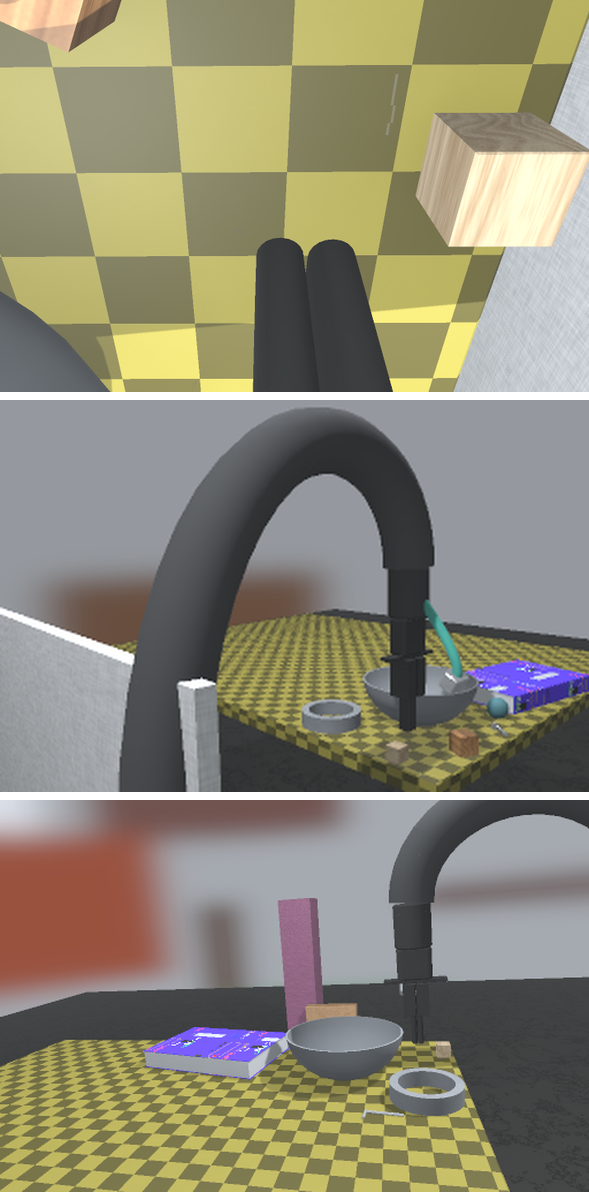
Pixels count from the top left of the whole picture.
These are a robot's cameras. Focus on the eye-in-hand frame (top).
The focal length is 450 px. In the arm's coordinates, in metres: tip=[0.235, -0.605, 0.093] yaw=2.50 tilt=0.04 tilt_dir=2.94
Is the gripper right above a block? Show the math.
Block: at (499, 179)
Going straight down, the gripper lands at: (290, 203)
Gap right in the image ≈ 0.038 m
Gap up in the image ≈ 0.020 m
Image right, in the arm's axes = (cos(yaw), sin(yaw)) = (cos(2.50), sin(2.50)) = (-0.801, 0.598)
Image up, in the arm's axes = (-sin(yaw), cos(yaw)) = (-0.598, -0.801)
Move = gap right × image right + gap up × image up = 0.038 × (-0.801, 0.598) + 0.020 × (-0.598, -0.801) = (-0.042, 0.007) m
Goal = tip + move = (0.235, -0.605) + (-0.042, 0.007) = (0.193, -0.598) m
Length of the move = √((-0.042)² + 0.007²) = 0.043 m
Lined up (within 0.02 m)? 0.043 ≥ 0.02, so no
